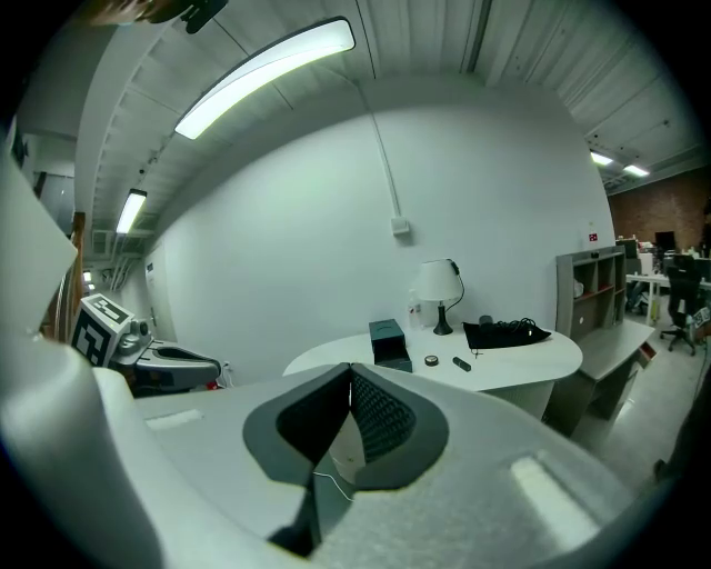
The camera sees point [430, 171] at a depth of 81.3 cm.
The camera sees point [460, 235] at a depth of 80.9 cm.
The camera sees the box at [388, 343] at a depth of 71.0 cm.
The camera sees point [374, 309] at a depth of 95.6 cm.
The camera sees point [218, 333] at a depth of 135.5 cm.
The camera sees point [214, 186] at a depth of 124.0 cm.
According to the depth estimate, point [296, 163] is 100.6 cm from the camera.
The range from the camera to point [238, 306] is 123.2 cm.
